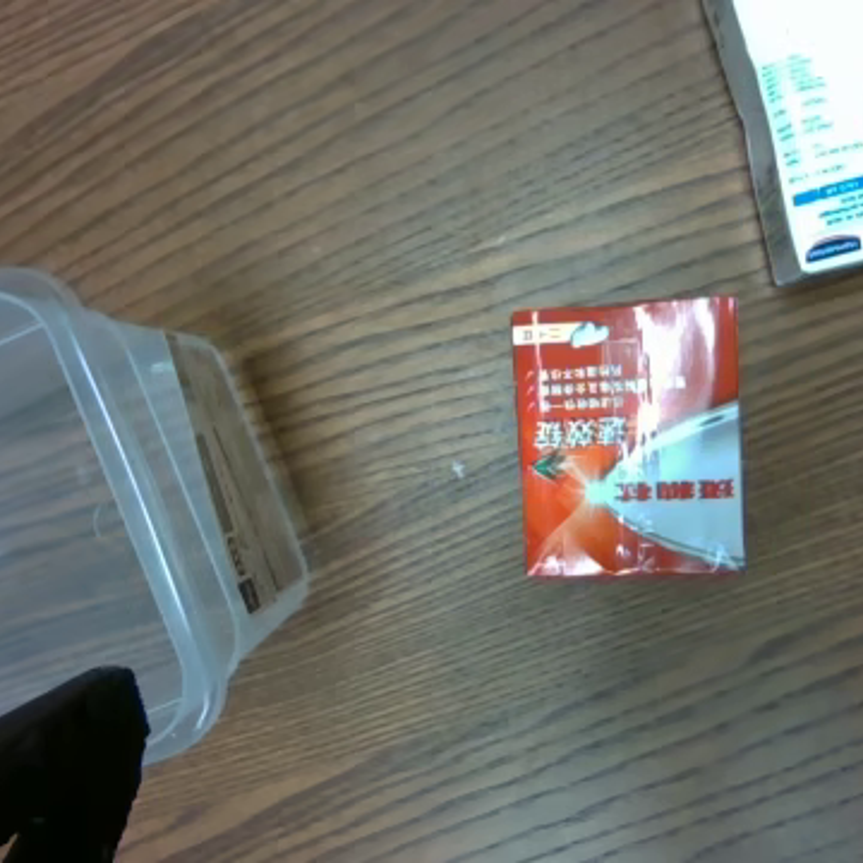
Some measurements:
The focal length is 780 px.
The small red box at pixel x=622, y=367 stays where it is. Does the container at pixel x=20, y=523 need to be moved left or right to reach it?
right
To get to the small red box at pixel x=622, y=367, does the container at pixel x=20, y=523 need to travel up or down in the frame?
up
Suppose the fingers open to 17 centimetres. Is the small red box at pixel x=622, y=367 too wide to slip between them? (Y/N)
N
